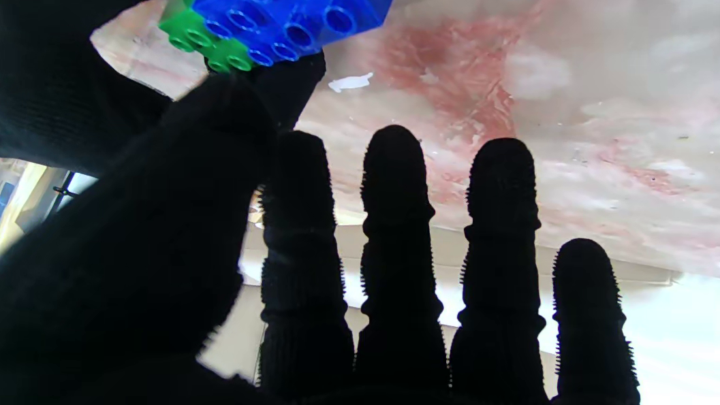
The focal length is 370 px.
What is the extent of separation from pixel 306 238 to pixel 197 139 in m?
0.056

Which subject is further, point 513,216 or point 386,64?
point 386,64

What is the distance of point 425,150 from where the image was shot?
28.0 cm

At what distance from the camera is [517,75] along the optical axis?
164 millimetres

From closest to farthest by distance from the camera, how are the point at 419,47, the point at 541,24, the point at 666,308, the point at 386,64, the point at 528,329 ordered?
the point at 528,329 → the point at 541,24 → the point at 419,47 → the point at 386,64 → the point at 666,308

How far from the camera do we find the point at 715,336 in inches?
13.16

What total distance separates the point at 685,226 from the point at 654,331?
7.07 inches

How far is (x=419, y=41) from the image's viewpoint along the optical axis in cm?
16.6

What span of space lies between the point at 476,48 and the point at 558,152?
0.097 m

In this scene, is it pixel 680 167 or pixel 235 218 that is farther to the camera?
pixel 680 167

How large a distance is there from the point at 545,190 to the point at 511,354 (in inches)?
8.34

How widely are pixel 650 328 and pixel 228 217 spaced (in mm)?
469

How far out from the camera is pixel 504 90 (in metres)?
0.178

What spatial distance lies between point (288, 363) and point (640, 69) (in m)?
0.164

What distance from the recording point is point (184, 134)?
0.221ft

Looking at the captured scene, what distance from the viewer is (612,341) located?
0.108 m

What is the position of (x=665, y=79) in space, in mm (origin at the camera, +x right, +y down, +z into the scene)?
(119, -48, 136)

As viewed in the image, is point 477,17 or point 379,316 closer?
point 379,316

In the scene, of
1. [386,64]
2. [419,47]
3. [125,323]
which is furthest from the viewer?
[386,64]

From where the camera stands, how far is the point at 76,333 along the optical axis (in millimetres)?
50

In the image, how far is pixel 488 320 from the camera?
0.106 m

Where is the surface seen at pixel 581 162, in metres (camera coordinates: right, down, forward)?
(0.136, -0.025, 0.219)

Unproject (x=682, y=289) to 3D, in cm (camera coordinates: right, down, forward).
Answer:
(33.6, 9.1, 35.6)
